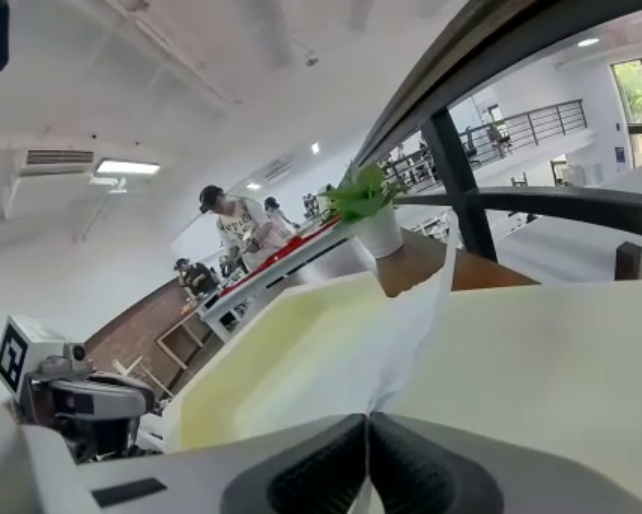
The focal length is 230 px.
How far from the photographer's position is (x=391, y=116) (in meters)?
0.441

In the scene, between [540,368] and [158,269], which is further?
[158,269]

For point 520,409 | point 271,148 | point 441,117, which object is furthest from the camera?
point 271,148

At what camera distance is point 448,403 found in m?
0.119

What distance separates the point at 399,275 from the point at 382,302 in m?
0.090

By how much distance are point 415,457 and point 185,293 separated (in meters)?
5.305

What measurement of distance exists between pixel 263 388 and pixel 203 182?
462.2 cm

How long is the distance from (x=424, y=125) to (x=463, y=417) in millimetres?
449

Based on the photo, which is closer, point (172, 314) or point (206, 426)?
point (206, 426)

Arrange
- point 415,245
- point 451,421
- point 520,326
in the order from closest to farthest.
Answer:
point 451,421, point 520,326, point 415,245

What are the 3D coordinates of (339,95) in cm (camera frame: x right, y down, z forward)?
(20.0, -274.3, 362.2)

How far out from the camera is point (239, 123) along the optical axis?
3.785 metres

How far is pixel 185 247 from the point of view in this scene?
15.821ft

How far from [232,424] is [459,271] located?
378 mm

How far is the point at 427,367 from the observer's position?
6.26 inches

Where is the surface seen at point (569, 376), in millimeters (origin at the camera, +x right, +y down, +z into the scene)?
(152, 67, 76)

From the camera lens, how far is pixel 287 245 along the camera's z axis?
1701 mm

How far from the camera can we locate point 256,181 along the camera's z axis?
4.183 metres

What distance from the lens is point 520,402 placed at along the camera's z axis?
0.087 metres

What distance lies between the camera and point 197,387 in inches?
11.37

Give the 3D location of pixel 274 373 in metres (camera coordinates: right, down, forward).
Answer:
(-0.076, 0.172, 0.318)

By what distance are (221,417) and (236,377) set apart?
0.063m

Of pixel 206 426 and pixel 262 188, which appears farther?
pixel 262 188
